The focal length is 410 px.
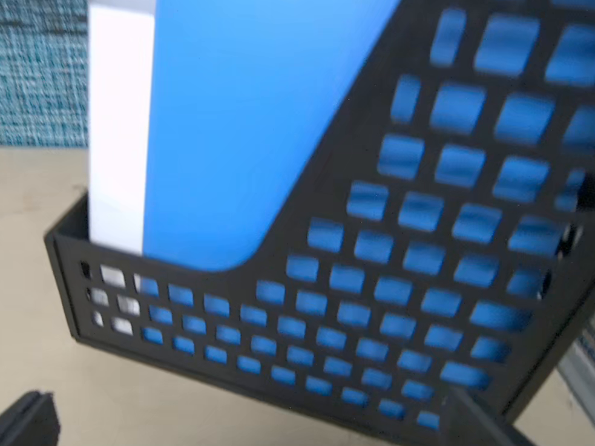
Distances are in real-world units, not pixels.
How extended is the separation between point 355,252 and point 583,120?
9.2 cm

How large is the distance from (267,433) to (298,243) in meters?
0.126

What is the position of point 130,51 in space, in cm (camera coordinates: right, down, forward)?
(-8.4, -8.0, 19.0)

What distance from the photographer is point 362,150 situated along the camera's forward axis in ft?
0.512

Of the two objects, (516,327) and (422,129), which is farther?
(516,327)

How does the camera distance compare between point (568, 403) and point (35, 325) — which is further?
point (568, 403)

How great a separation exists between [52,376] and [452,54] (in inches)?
10.80

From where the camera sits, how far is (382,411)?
0.250 m

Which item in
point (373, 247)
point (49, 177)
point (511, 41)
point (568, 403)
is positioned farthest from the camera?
point (49, 177)

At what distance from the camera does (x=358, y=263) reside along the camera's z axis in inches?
7.37

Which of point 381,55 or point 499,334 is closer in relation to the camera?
point 381,55

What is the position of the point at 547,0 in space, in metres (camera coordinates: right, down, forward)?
(0.071, -0.060, 0.121)

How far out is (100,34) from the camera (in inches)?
7.45

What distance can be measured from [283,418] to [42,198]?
0.292 metres

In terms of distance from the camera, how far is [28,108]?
43.7 centimetres

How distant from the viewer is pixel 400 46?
5.25 inches

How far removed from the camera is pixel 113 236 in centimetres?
23.4

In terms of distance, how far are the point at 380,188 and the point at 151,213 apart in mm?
128

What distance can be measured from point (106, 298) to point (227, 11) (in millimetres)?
174

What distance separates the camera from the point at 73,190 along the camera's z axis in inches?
15.03

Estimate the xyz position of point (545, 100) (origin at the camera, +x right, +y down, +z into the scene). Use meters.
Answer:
(0.078, -0.037, 0.138)

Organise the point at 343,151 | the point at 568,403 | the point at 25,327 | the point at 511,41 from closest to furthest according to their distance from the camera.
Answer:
the point at 511,41 → the point at 343,151 → the point at 25,327 → the point at 568,403

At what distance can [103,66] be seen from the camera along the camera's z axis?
19.5cm
